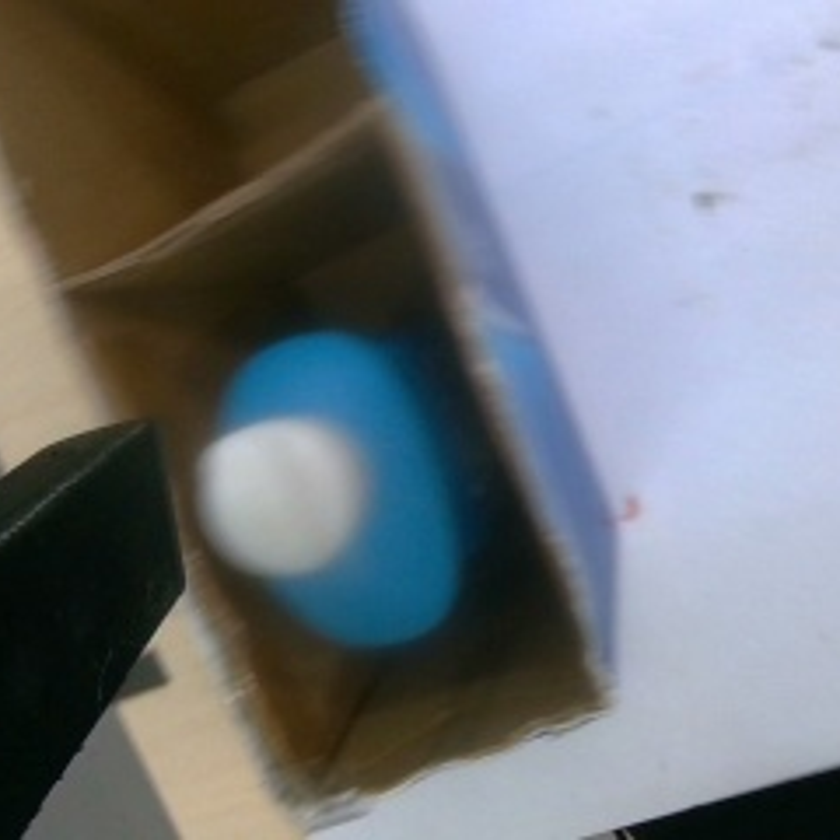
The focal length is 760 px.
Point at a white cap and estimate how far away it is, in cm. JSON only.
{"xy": [285, 481], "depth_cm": 15.3}
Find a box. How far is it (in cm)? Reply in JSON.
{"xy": [155, 201], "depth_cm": 25.7}
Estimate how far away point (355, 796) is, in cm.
20.4
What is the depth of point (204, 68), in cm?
31.3
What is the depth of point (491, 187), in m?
0.331
